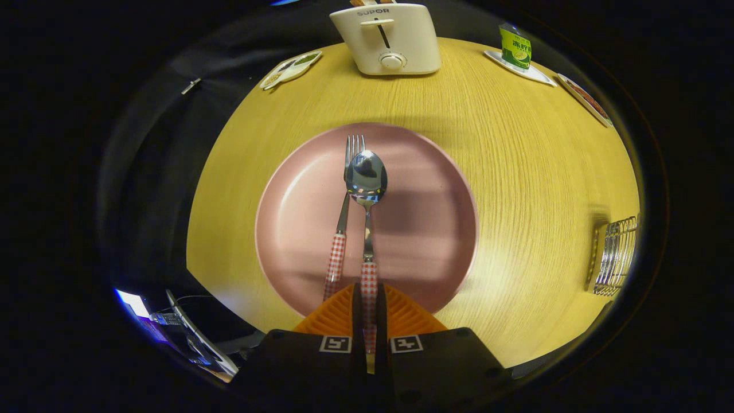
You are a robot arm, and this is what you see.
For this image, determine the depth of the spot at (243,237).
I'd say 214 mm.
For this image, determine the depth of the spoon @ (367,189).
I'd say 167 mm.
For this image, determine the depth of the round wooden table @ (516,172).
I'd say 144 mm.
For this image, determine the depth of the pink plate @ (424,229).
I'd say 152 mm.
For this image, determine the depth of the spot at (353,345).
I'd say 63 mm.
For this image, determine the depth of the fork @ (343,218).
I'd say 170 mm.
